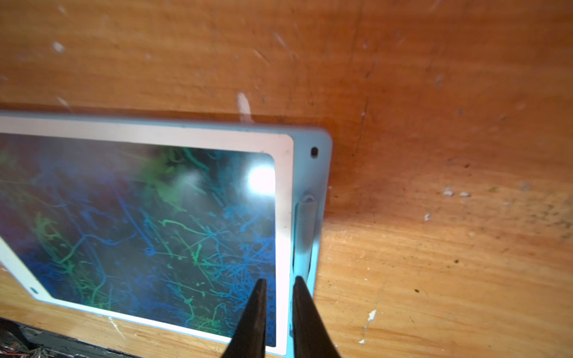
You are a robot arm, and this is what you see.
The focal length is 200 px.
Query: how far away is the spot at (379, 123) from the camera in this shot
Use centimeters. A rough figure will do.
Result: Roughly 8 cm.
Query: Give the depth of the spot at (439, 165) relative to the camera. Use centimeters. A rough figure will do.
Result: Roughly 8 cm.
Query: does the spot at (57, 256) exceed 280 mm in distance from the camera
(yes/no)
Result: No.
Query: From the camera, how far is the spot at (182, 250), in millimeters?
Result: Roughly 132 mm.
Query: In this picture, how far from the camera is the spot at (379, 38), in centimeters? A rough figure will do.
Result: Roughly 7 cm.
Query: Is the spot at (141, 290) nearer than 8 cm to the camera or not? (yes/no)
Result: No.
